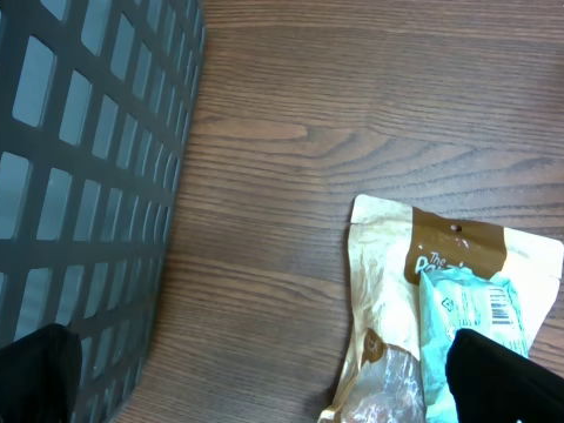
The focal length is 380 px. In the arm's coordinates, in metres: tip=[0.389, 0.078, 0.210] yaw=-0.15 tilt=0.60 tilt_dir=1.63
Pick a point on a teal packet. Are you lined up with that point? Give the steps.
Teal packet: at (468, 301)
Spot straight below the gripper: (292, 288)
Offset right in the picture ~ 0.117 m
Offset up in the picture ~ -0.005 m
Picture right, in the arm's axes = (cos(yaw), sin(yaw)) = (cos(-0.15), sin(-0.15)) = (0.989, -0.149)
Picture up, in the arm's axes = (-sin(yaw), cos(yaw)) = (0.149, 0.989)
Move = offset right * picture right + offset up * picture up = 0.117 * (0.989, -0.149) + (-0.005) * (0.149, 0.989) = (0.115, -0.022) m
New position = tip + move = (0.389, 0.078) + (0.115, -0.022) = (0.504, 0.056) m
Length of the move = sqrt(0.115**2 + (-0.022)**2) = 0.117 m
Lined up (within 0.02 m)? 0.117 >= 0.02, so no
